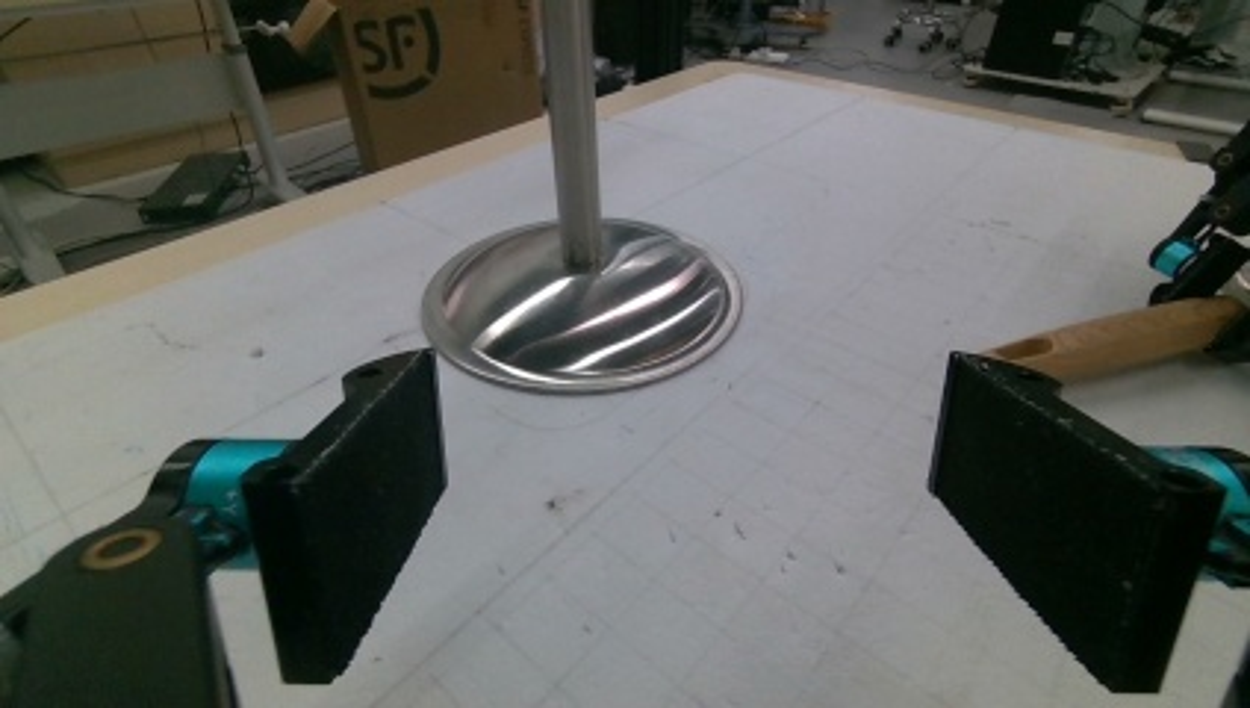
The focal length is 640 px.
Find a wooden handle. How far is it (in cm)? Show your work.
Location: (1095, 346)
Edge pixels: (1111, 315), (1122, 367)
Apparent size = sqrt((1122 - 1111)**2 + (367 - 315)**2) = 53 px
True size ~ 2.1 cm
Depth = focal length * true size / apparent size = 640 * 2.1 / 53 = 25.4 cm
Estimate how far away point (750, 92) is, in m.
0.570
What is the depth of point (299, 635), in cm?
6.9
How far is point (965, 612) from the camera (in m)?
0.176
